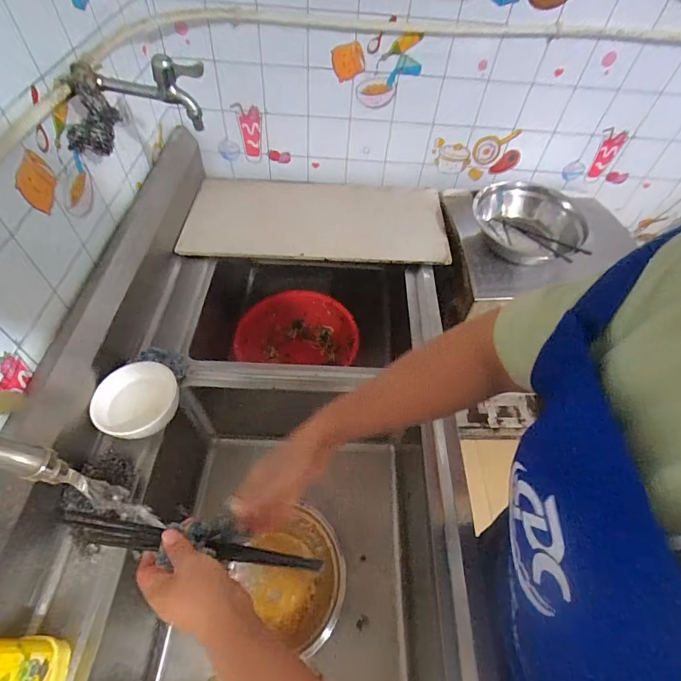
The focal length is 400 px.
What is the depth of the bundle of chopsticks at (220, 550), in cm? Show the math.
Edges: (63, 519), (318, 571)
Actual size ≈ 26.4 cm
Apparent size = sqrt((318 - 63)^2 + (571 - 519)^2) = 260 px
Depth = focal length * actual size / apparent size = 400 * 26.4 / 260 = 40.6 cm
